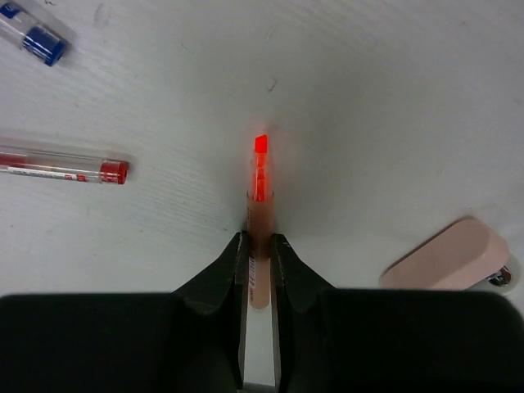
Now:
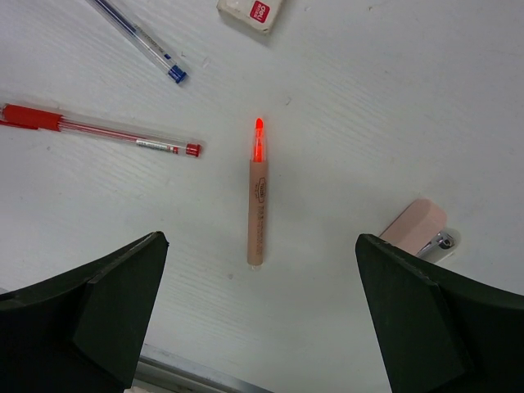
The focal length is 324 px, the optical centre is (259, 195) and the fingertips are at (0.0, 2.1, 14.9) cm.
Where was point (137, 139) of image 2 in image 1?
[10, 165]
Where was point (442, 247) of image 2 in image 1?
[494, 283]
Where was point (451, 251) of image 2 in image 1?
[511, 289]
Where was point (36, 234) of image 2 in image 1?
out of view
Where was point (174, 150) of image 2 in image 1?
[80, 178]
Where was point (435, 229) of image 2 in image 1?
[494, 268]
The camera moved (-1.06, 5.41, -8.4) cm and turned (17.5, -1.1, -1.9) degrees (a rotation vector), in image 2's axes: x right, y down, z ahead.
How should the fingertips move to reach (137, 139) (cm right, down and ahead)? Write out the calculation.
In image 1: (10, 165)
Lens distortion: small
Corrected for the turn = (10, 165) rotated by (-17.5, 1.1, 1.9) degrees = (16, 257)
Parallax in x = 16 - 137 = -121 px
Pixels from centre = 16 - 259 = -243 px
Depth = (focal length × move right - pixels from centre × move ahead) / parallax = (324 × (-1.06) - (-243) × (-8.4)) / (-121) = (-343.44 - 2041.2) / (-121) = -2384.64 / (-121) = 19.7 cm
Right of the camera = (x - centre x) × depth / focal length = (137 - 259) × 19.7 / 324 = -7.4 cm
Down from the camera = (y - centre y) × depth / focal length = (139 - 195) × 19.7 / 324 = -3.4 cm
From the fingertips = (right, down, depth) - fingertips = (-7.4, -3.4, 19.7) - (0.0, 2.1, 14.9) = (-7.4, -5.5, 4.8) cm
Between the fingers? no
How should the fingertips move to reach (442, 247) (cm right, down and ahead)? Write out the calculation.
In image 1: (494, 283)
Lens distortion: small
Corrected for the turn = (494, 283) rotated by (-17.5, 1.1, 1.9) degrees = (535, 415)
Parallax in y = 415 - 247 = 168 px
Pixels from centre = 415 - 195 = 220 px
Depth = (focal length × move down - pixels from centre × move ahead) / parallax = (324 × 5.41 - 220 × (-8.4)) / 168 = (1752.84 - (-1848)) / 168 = 3600.84 / 168 = 21.4 cm
Right of the camera ≈ 12.3 cm
Down from the camera ≈ 3.5 cm
From the fingertips = (right, down, depth) - fingertips = (12.3, 3.5, 21.4) - (0.0, 2.1, 14.9) = (12.3, 1.4, 6.5) cm
Between the fingers? no
